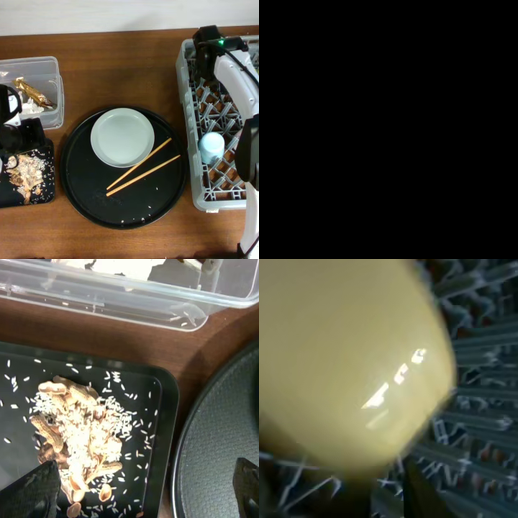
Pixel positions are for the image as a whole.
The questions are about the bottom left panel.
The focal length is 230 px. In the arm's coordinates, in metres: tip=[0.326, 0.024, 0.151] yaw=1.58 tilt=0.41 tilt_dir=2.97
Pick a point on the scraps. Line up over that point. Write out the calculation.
Scraps: pixel (80, 431)
Going straight down, the gripper lands at: (135, 412)
Error right in the picture ≈ -0.056 m
Error up in the picture ≈ -0.017 m
Picture right, in the arm's axes = (cos(yaw), sin(yaw)) = (cos(1.58), sin(1.58)) = (-0.009, 1.000)
Picture up, in the arm's axes = (-sin(yaw), cos(yaw)) = (-1.000, -0.009)
Move = error right · picture right + error up · picture up = -0.056 · (-0.009, 1.000) + (-0.017) · (-1.000, -0.009) = (0.018, -0.056) m
New position = tip + move = (0.326, 0.024) + (0.018, -0.056) = (0.344, -0.032) m
Length of the move = √(0.018² + (-0.056)²) = 0.059 m
Lined up before moving (within 0.02 m)? 0.059 ≥ 0.02, so no
